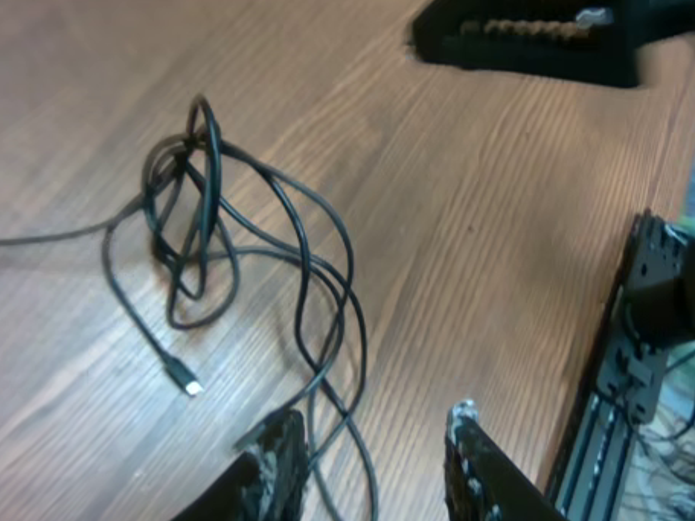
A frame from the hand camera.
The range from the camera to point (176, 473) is 34 cm.
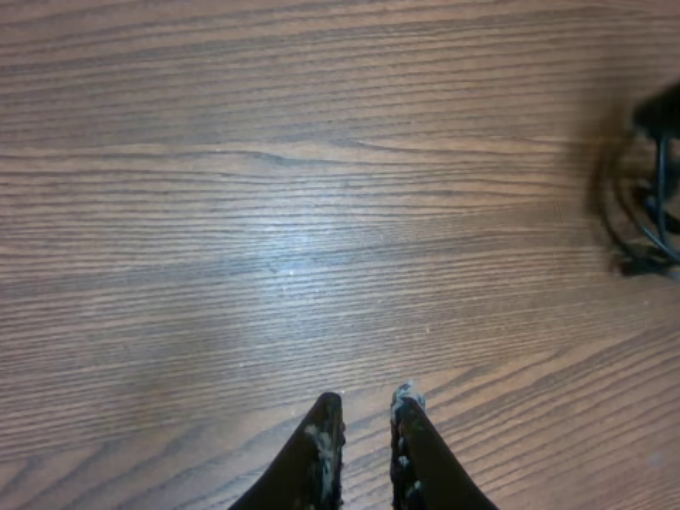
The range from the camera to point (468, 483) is 6 cm.
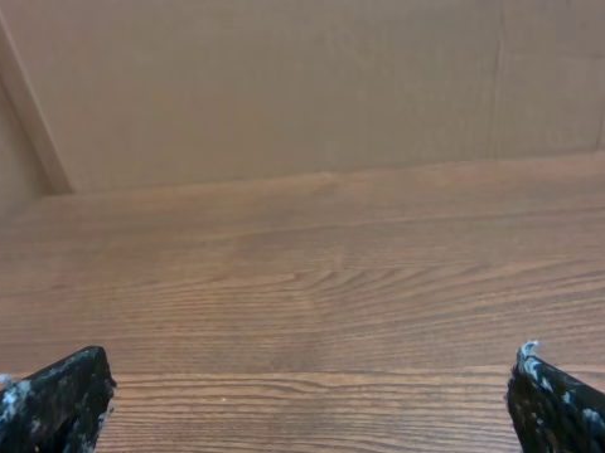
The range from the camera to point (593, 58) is 51 cm.
